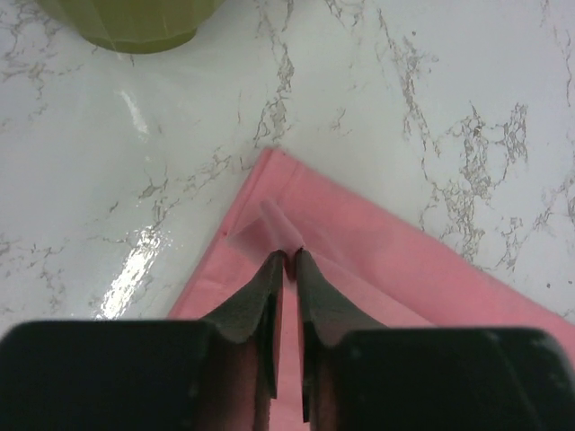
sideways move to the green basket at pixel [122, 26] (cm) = left: 8
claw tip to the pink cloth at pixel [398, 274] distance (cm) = 12
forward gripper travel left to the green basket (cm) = 10
